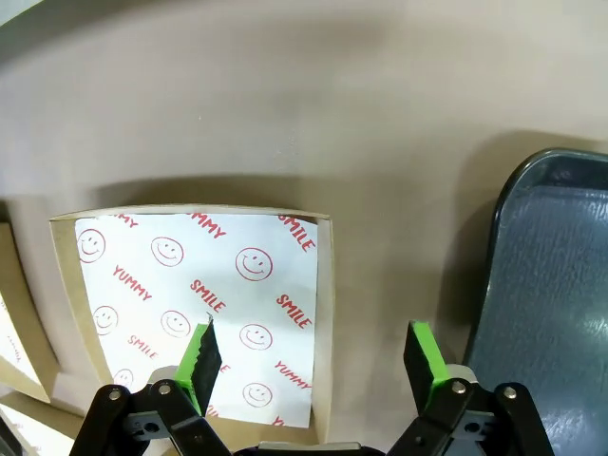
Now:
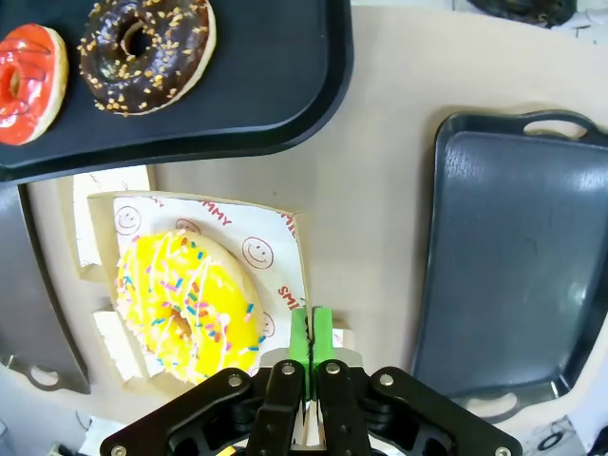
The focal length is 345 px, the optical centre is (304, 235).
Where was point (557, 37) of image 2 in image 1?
out of view
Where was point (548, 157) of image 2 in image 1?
out of view
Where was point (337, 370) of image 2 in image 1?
on the gripper
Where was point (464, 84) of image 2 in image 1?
[547, 87]
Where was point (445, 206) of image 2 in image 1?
[491, 324]
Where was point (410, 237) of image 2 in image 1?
hidden
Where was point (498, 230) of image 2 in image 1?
[566, 349]
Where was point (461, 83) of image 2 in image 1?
[543, 85]
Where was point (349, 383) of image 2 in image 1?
on the gripper
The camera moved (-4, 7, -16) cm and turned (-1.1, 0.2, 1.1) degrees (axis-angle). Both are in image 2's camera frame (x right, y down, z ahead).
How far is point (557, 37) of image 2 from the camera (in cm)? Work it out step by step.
Match in image 1: out of view, so can't triangulate
Estimated depth ~ 24.7 cm
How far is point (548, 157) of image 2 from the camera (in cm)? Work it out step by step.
Match in image 1: out of view, so can't triangulate
Estimated depth ~ 29.2 cm
